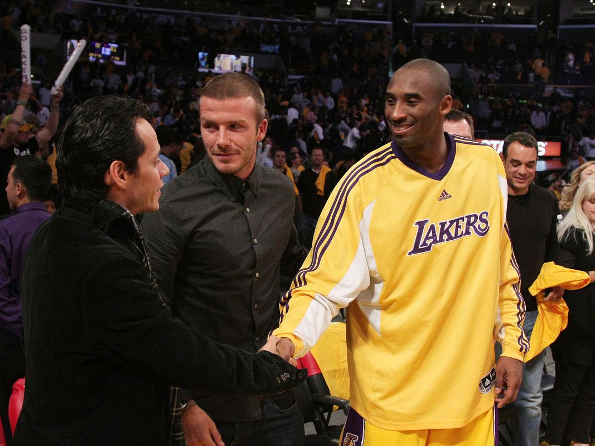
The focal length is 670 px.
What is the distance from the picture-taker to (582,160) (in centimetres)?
1660

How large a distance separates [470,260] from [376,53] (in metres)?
26.4

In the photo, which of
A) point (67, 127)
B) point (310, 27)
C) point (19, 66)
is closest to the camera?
point (67, 127)

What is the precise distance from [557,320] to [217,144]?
2817 millimetres

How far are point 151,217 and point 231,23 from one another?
27.2m

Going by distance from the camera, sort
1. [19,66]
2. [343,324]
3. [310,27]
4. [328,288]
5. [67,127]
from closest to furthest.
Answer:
1. [67,127]
2. [328,288]
3. [343,324]
4. [19,66]
5. [310,27]

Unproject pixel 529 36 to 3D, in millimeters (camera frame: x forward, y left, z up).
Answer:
(29839, -10210, 8212)

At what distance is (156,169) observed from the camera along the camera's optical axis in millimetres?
1912

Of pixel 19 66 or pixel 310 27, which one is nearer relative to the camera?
pixel 19 66

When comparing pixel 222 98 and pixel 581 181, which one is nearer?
pixel 222 98

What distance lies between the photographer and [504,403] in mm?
2610

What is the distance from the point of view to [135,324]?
62.6 inches

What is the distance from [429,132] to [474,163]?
0.23 metres

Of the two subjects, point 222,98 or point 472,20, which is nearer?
point 222,98

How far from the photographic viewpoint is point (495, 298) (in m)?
2.43

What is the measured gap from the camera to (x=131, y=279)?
162cm

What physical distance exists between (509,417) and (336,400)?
126 cm

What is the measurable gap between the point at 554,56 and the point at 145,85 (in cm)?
1826

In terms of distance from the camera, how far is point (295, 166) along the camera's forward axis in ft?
35.5

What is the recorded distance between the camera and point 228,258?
2537mm

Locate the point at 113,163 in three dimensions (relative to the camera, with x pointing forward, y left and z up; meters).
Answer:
(1.74, 0.48, 0.16)

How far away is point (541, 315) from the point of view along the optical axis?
4.34 metres

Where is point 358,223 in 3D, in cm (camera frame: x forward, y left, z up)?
(236, -21, 0)
